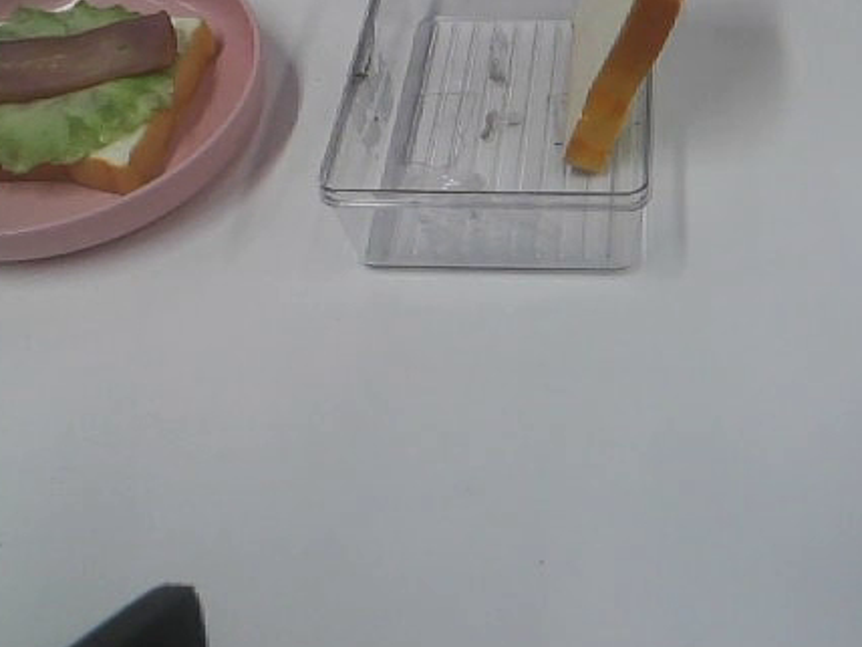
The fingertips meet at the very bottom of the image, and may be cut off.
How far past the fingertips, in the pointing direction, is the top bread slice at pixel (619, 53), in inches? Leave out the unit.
12.6
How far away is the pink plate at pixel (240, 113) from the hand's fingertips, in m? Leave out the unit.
0.390
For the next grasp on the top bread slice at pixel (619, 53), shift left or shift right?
right
